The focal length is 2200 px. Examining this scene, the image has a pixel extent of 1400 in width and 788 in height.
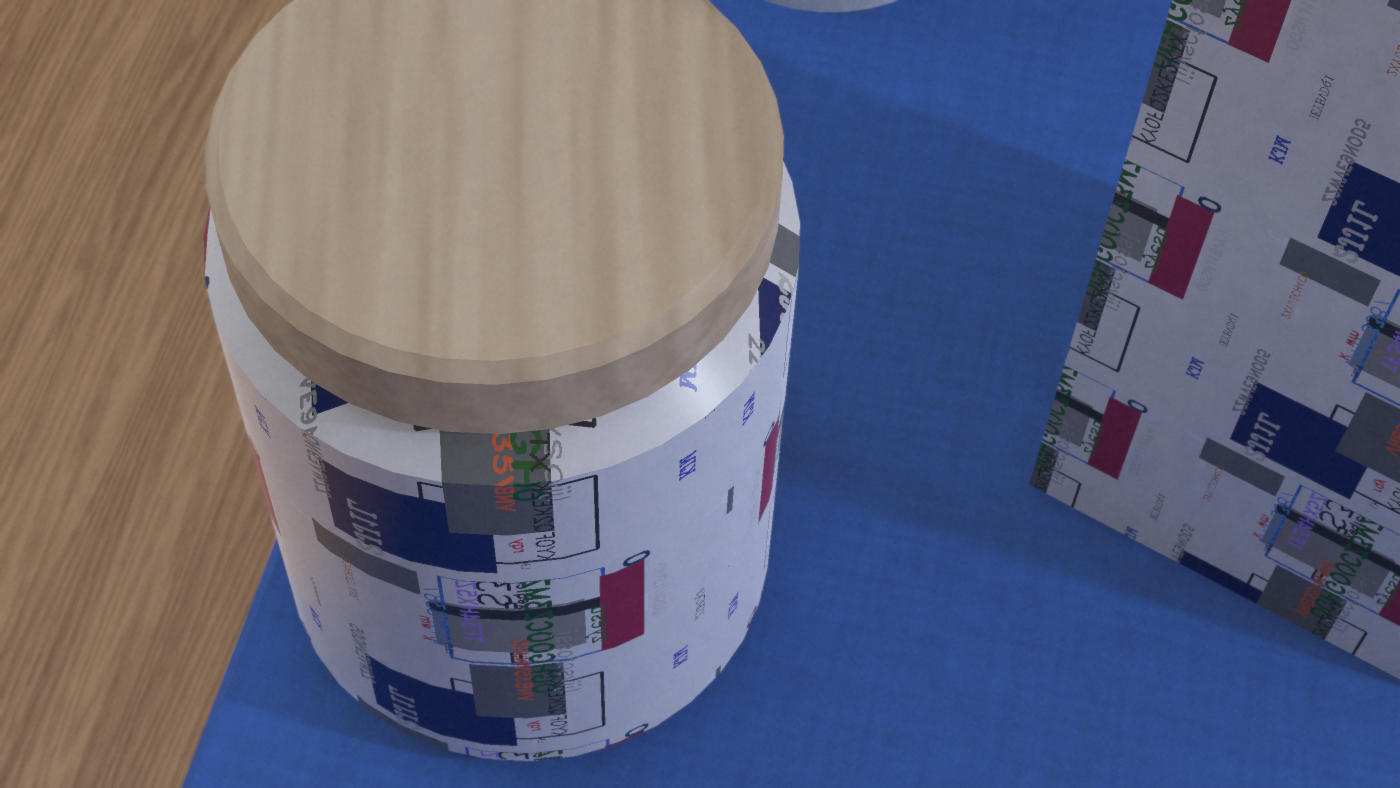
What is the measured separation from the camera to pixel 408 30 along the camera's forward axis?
0.283 meters

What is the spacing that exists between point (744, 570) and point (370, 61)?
98 millimetres

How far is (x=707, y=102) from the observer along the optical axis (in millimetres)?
278

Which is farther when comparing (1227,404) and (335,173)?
(1227,404)

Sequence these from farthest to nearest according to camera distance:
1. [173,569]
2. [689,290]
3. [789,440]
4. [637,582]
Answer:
[173,569] → [789,440] → [637,582] → [689,290]

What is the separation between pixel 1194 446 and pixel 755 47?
0.133 meters

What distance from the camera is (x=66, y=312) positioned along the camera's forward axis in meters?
1.269

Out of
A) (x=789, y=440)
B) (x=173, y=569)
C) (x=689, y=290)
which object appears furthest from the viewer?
(x=173, y=569)

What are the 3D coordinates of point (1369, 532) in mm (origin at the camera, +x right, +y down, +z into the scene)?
(101, 21, 334)

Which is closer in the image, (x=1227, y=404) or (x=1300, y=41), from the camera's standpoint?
(x=1300, y=41)

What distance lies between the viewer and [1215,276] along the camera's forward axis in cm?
31.0

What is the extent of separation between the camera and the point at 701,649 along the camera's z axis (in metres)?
0.335

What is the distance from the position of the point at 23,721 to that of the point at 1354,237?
967 millimetres

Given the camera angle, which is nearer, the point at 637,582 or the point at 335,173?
the point at 335,173

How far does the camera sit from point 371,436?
0.888 feet

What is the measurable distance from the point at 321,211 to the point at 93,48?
1175 millimetres

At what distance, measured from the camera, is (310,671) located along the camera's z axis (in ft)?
1.166

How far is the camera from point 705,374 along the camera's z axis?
0.905 ft

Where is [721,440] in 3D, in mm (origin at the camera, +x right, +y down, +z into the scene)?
(3, 6, 286)

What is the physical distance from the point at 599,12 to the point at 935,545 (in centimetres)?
12.5

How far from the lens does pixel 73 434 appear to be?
1.225 meters

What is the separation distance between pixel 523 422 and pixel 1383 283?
117 millimetres

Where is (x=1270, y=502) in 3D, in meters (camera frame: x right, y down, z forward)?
(0.089, 0.017, 0.342)
